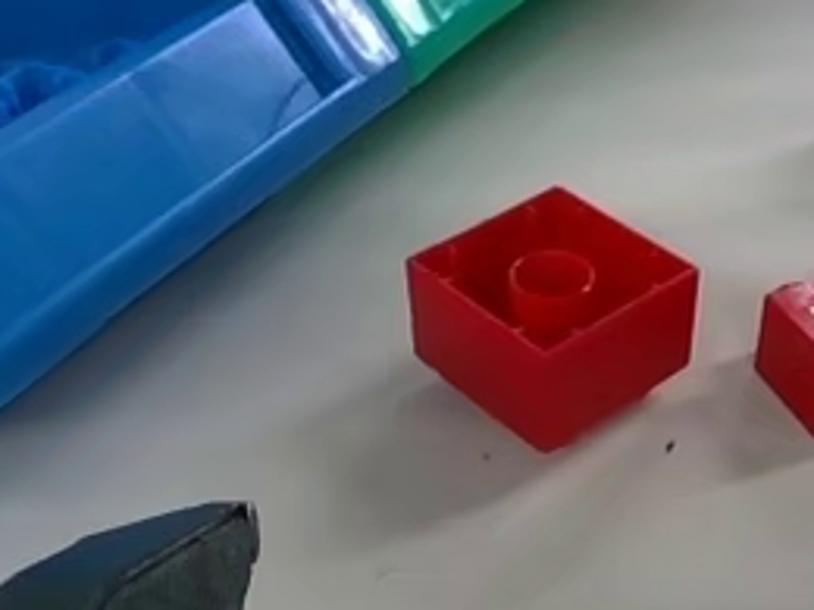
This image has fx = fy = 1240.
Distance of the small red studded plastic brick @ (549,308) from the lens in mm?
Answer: 186
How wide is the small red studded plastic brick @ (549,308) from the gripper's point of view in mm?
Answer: 39
